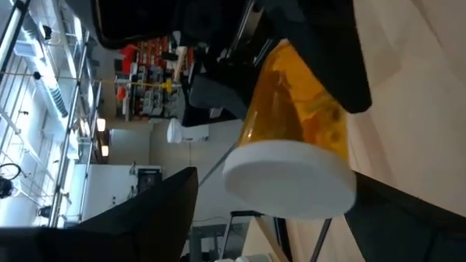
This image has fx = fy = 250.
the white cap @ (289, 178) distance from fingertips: 29mm
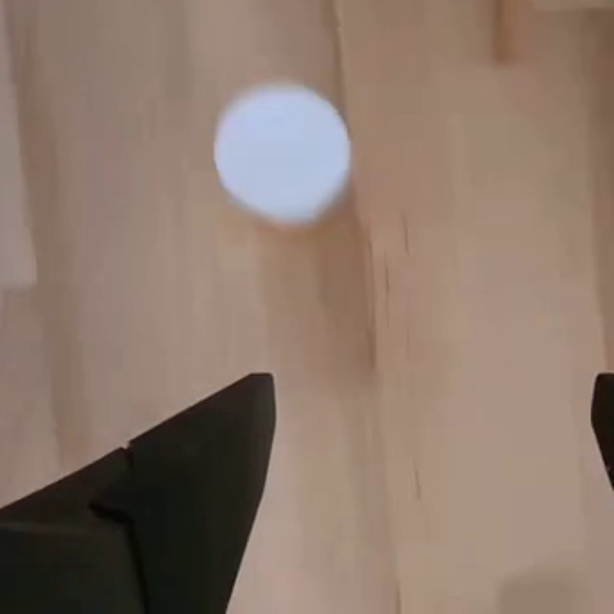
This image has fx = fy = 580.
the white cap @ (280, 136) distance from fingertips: 113mm
